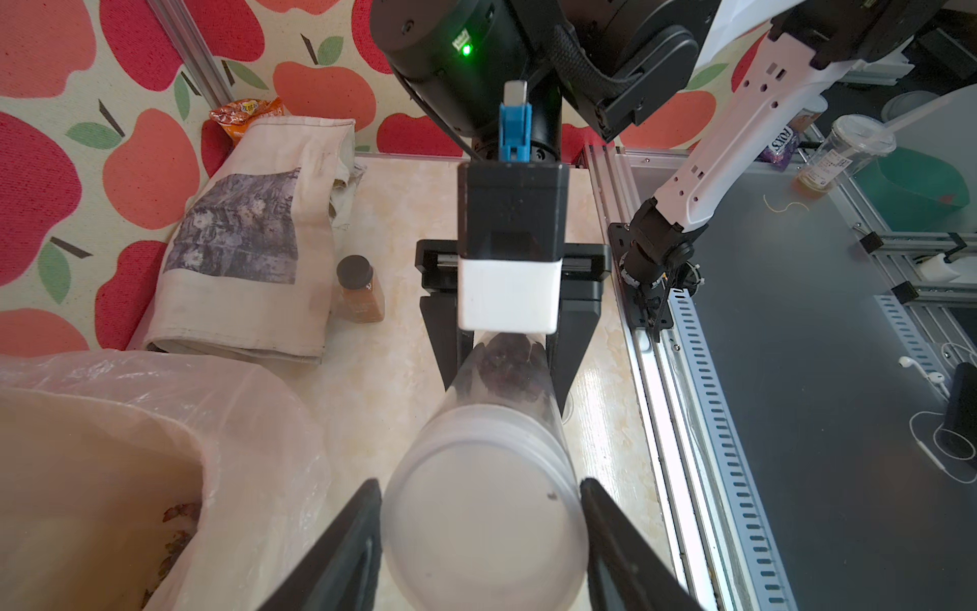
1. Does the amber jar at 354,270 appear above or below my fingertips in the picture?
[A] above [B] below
A
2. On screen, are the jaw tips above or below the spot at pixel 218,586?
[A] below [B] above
B
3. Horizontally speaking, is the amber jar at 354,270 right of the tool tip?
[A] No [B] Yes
A
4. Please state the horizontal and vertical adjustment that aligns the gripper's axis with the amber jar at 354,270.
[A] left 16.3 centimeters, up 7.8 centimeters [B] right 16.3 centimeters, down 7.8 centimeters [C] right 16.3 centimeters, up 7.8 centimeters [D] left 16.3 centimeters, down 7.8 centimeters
D
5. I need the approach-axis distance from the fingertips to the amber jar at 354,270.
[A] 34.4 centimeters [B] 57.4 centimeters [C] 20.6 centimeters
A
